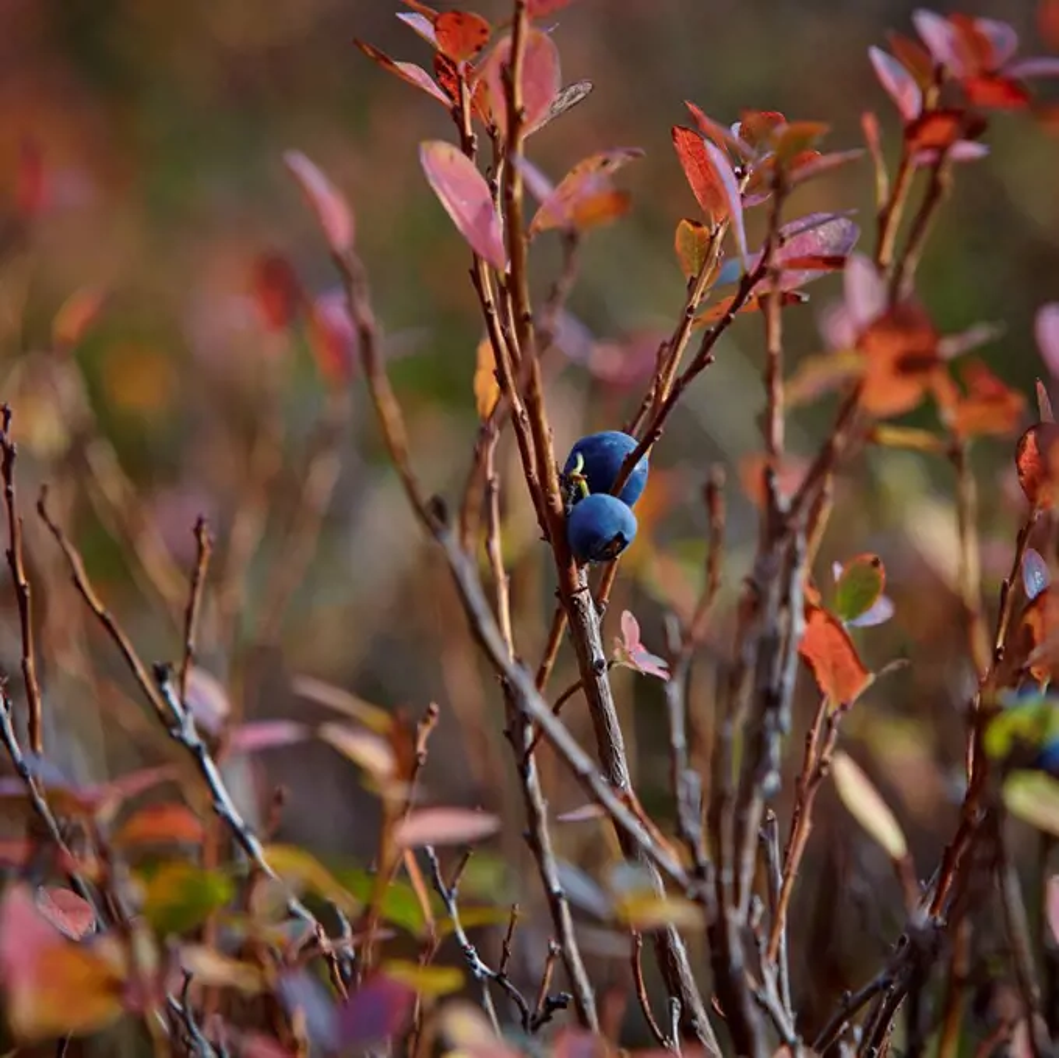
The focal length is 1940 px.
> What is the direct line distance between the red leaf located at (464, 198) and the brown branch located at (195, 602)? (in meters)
That's roughly 0.065 meters.
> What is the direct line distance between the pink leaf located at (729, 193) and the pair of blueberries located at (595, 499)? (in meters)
That's roughly 0.036 meters.
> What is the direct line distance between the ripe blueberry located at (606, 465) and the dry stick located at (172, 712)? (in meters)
That's roughly 0.058 meters.
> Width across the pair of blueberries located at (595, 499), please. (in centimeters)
Approximately 0.8 centimeters.
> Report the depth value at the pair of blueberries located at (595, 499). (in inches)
Approximately 8.4 inches.
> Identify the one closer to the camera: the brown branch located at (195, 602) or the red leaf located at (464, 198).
The red leaf is closest.
